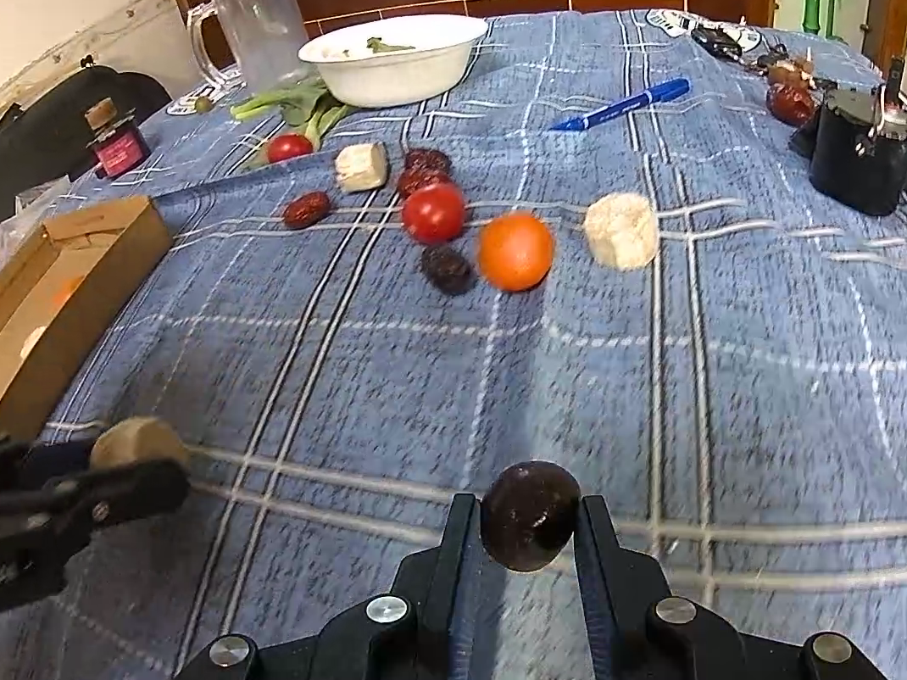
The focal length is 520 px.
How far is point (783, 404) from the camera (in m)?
0.164
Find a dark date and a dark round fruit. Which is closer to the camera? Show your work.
Dark date: pixel (446, 268), depth: about 21.3 cm
Dark round fruit: pixel (530, 524), depth: about 11.3 cm
Compare the depths: 11.3 < 21.3
Answer: dark round fruit
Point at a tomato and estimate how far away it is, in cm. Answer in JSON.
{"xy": [434, 212], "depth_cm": 22.9}
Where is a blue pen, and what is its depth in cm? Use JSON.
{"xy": [620, 108], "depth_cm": 31.2}
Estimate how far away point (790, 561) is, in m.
0.131
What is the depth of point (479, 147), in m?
0.281
